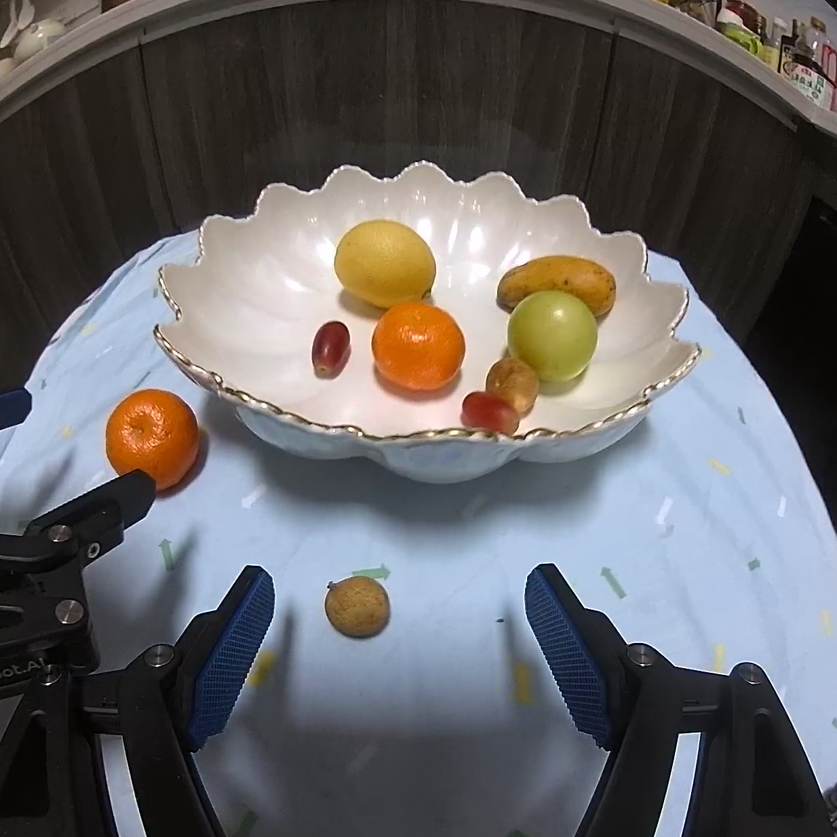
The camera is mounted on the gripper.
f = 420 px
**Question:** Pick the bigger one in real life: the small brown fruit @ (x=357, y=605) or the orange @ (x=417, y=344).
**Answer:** The orange.

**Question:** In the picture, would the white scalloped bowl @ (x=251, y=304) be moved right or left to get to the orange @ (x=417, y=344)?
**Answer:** Right.

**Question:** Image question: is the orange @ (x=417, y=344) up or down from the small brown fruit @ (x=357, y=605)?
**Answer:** Up.

